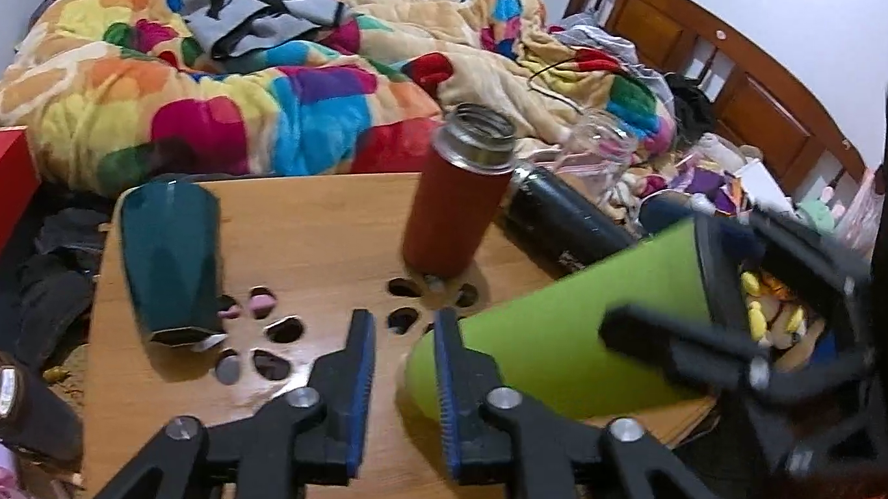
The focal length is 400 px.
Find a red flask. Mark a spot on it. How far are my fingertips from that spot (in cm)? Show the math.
Where the fingertips would meet: at (408, 325), depth ≈ 13.1 cm
Red flask: at (457, 198), depth ≈ 25.3 cm
Forward = object depth − fingertip depth = 25.3 − 13.1 = 12.2 cm
Right of the fingertips ≈ 3.1 cm
Down from the fingertips ≈ -4.9 cm
Straight-line distance = √(forward² + right² + down²) = √(12.2² + 3.1² + (-4.9)²) = 13.5 cm
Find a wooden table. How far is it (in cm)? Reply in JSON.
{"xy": [305, 243], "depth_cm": 30.6}
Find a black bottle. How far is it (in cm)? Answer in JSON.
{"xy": [565, 217], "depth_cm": 32.6}
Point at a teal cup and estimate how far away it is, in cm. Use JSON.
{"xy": [171, 260], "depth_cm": 19.6}
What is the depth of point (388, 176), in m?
0.391
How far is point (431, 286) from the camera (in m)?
0.304
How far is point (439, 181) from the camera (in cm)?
25.1
